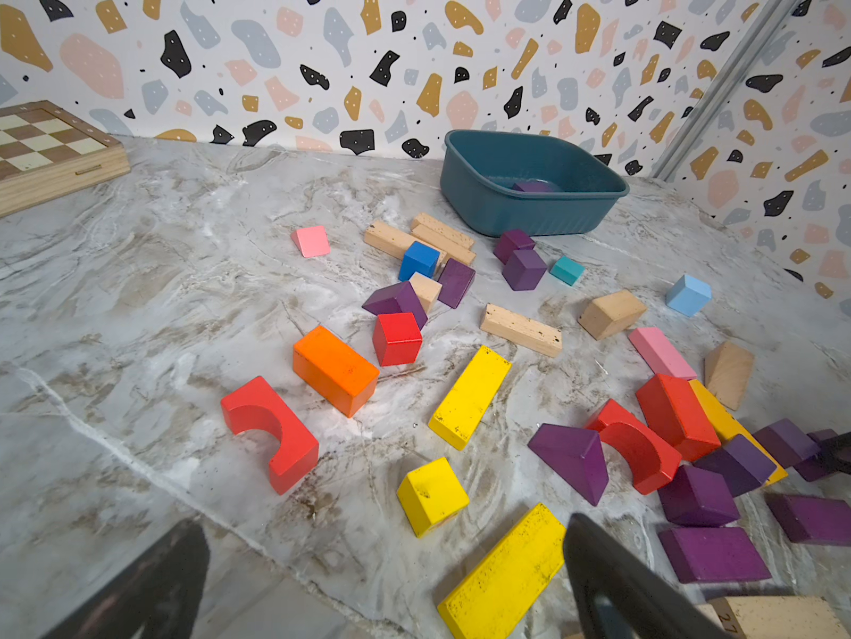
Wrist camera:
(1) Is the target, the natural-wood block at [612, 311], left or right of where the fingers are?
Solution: right
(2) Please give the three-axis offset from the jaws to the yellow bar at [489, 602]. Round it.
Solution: right: 0.05 meters / down: 0.11 meters / forward: 0.04 meters
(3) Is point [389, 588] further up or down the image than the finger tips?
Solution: down
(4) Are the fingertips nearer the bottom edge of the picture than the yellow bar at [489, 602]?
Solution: no
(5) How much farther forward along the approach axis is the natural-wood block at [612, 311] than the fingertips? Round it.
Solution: 0.26 meters
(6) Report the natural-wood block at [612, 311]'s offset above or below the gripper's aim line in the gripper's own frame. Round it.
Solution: down: 0.06 meters
